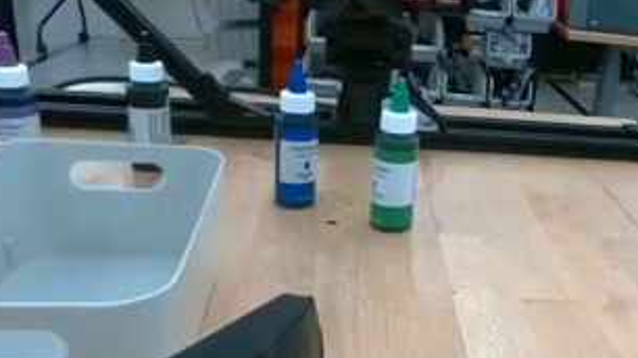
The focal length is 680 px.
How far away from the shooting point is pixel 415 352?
0.38 meters

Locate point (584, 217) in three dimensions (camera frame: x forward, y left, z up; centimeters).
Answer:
(56.9, -23.5, -3.4)

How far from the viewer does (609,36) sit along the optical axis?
2.08 metres

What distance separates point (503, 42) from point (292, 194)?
1835 millimetres

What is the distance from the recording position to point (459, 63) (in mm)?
2353

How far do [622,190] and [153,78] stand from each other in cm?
44.8

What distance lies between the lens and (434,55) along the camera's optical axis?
2.28 meters

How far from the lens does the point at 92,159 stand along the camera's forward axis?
45.1 cm

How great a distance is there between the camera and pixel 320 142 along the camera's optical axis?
2.401ft

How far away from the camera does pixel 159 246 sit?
477 millimetres

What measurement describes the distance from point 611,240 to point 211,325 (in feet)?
1.07

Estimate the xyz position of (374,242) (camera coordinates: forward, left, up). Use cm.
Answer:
(52.1, -4.4, -4.9)

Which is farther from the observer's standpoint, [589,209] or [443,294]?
[589,209]

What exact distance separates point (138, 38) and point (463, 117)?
35.9 centimetres

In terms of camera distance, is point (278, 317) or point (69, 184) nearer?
point (278, 317)

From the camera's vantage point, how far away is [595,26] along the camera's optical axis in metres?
2.12

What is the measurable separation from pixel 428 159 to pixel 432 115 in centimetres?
6.8

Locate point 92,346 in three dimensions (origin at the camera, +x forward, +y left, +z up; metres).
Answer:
(0.287, 0.087, -0.067)

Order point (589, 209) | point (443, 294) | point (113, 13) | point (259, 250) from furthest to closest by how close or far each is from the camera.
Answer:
point (113, 13) → point (589, 209) → point (259, 250) → point (443, 294)

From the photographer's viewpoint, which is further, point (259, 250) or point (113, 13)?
point (113, 13)

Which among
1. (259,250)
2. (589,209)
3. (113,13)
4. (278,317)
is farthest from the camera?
(113,13)

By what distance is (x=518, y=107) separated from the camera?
7.505 feet
